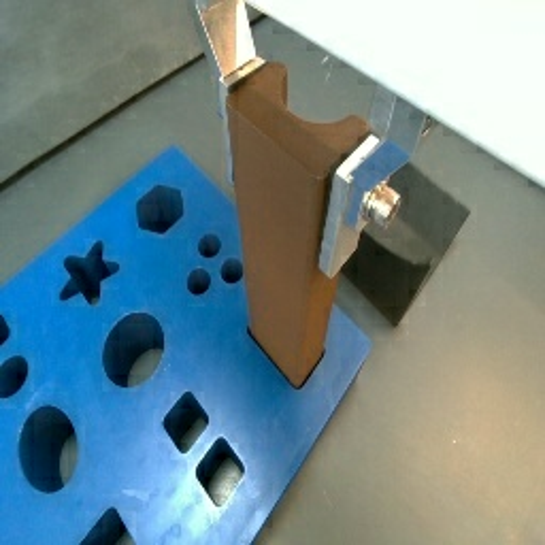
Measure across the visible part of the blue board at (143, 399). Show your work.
Real size ≈ 22.9 cm
Endpoints: (18, 275), (265, 519)
Size in pixels = sqrt((265 - 18)^2 + (519 - 275)^2) = 347 px
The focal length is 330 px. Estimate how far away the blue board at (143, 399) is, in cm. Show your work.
Distance from the camera = focal length * real size / size in pixels = 330 * 22.9 / 347 = 21.8 cm
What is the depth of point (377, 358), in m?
0.286
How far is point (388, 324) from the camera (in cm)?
29.9
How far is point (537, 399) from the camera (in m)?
0.272
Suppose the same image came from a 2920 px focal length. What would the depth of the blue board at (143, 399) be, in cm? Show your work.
Distance from the camera = focal length * real size / size in pixels = 2920 * 22.9 / 347 = 192.7 cm
